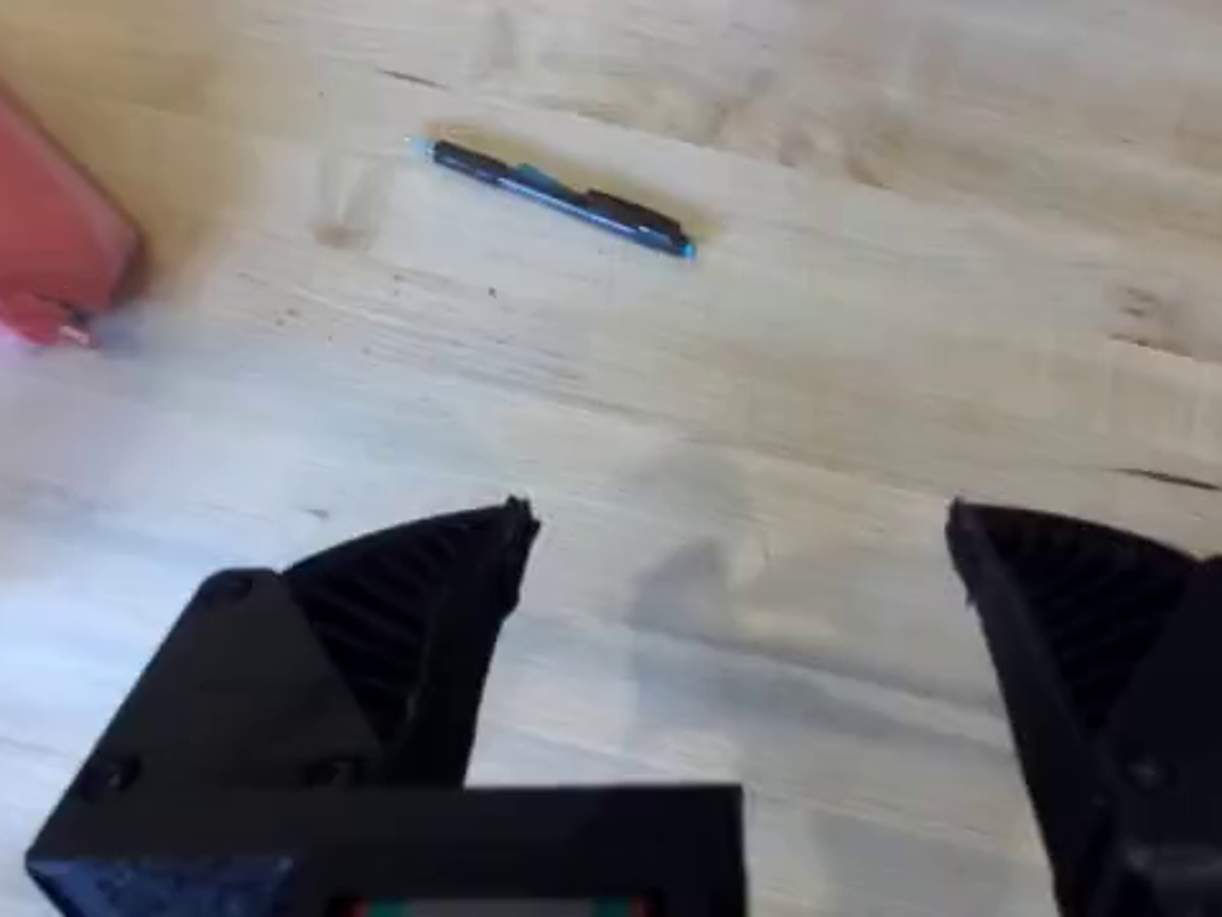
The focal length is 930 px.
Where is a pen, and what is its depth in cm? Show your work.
Location: (599, 207)
Opposite edges: (425, 140), (692, 245)
Size in the image = √((692 - 425)² + (245 - 140)²) = 287 px
True size ≈ 13.8 cm
Distance = focal length × true size / size in the image = 930 × 13.8 / 287 = 44.7 cm
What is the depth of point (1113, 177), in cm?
44.8
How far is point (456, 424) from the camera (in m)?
0.429
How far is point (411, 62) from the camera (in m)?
0.448
